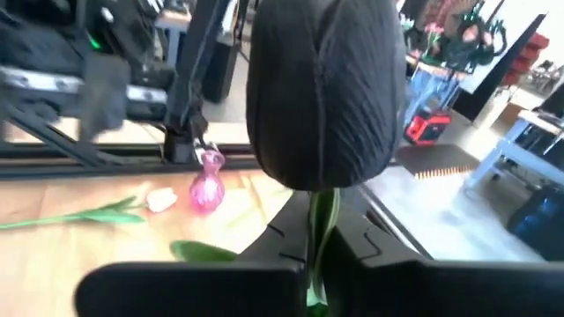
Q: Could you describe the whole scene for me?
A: A gripper is holding a dark, nearly black tulip with a green stem up close to the camera. Behind it is a light wooden surface with a shiny pink vase and a pale tulip lying on its side. The blurry background looks like a workshop or lab, with black equipment, blue-legged tables and a red object on the floor.
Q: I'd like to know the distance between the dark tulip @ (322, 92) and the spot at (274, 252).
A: About 3.9 cm.
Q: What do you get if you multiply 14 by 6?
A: 14 multiplied by 6 is 84.
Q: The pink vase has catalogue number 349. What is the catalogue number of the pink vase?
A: The pink vase's catalogue number is 349.
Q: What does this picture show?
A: It shows a dark tulip held in a gripper above a wooden tabletop, with a pink vase and a white flower behind it in a cluttered workspace.
